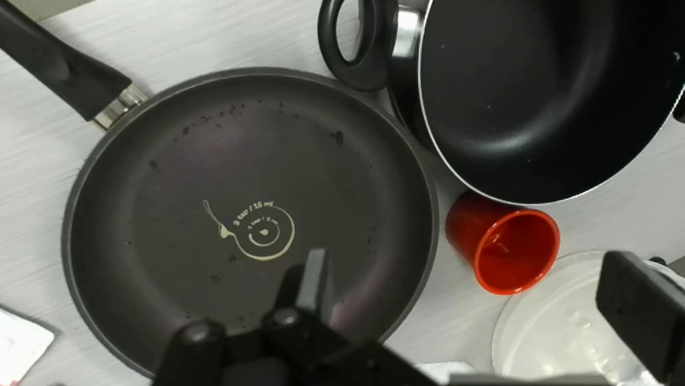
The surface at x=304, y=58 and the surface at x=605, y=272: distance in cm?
33.6 cm.
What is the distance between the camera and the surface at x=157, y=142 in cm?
42.5 cm.
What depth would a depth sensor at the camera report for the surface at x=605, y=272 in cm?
15.3 cm.
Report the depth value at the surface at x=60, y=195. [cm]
43.0 cm.
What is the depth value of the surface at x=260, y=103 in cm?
43.6 cm.
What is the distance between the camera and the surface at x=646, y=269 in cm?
13.6 cm.
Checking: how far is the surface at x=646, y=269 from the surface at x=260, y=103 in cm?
35.4 cm.
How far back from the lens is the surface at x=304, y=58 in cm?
43.3 cm.
